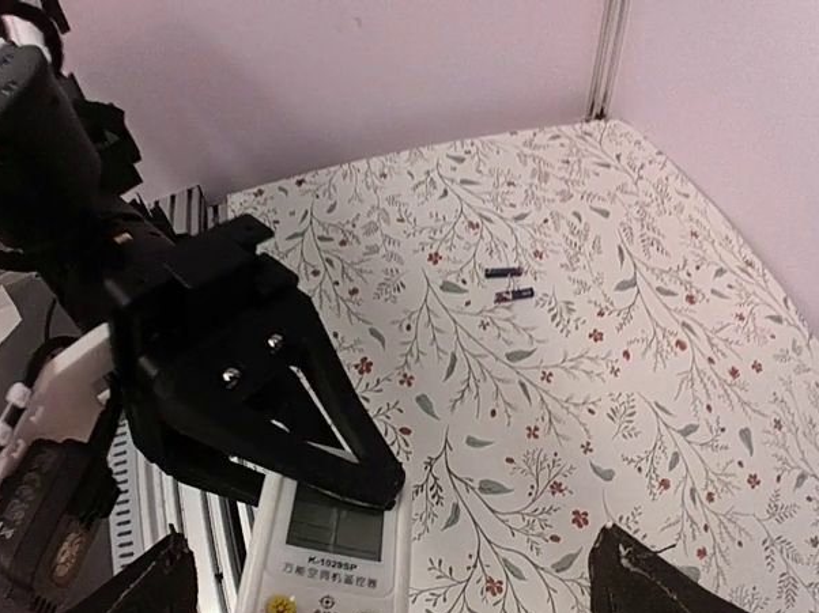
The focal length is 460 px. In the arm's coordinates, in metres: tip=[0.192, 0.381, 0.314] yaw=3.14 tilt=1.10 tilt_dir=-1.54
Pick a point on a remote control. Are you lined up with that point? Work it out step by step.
Remote control: at (323, 571)
Spot straight below the gripper: (400, 578)
Gap right in the image ≈ -0.021 m
Gap up in the image ≈ 0.001 m
Image right, in the arm's axes = (cos(yaw), sin(yaw)) = (cos(3.14), sin(3.14)) = (-1.000, 0.002)
Image up, in the arm's axes = (-sin(yaw), cos(yaw)) = (-0.002, -1.000)
Move = gap right × image right + gap up × image up = -0.021 × (-1.000, 0.002) + 0.001 × (-0.002, -1.000) = (0.021, -0.001) m
New position = tip + move = (0.192, 0.381) + (0.021, -0.001) = (0.213, 0.380) m
Distance to move = √(0.021² + (-0.001)²) = 0.021 m
Lined up (within 0.02 m)? 0.021 ≥ 0.02, so no
